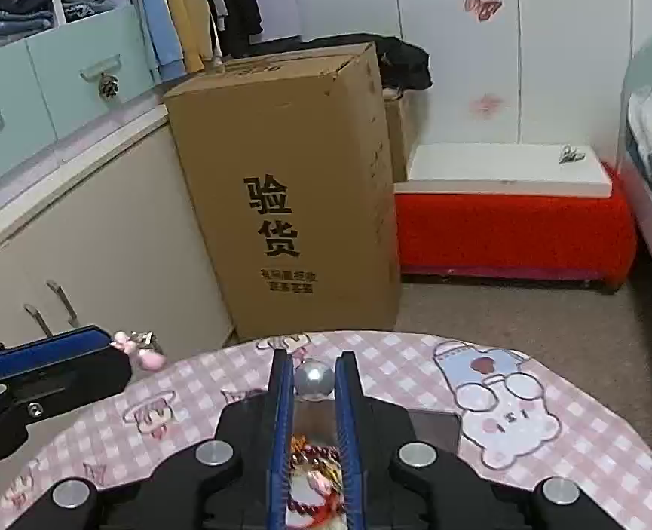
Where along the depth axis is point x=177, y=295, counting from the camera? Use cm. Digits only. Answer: 113.0
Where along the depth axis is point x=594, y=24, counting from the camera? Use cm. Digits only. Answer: 115.3
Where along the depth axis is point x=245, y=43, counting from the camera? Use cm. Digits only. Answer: 132.7
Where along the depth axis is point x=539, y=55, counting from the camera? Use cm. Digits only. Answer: 128.3
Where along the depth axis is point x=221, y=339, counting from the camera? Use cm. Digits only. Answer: 134.1
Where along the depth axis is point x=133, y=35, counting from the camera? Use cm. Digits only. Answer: 98.7
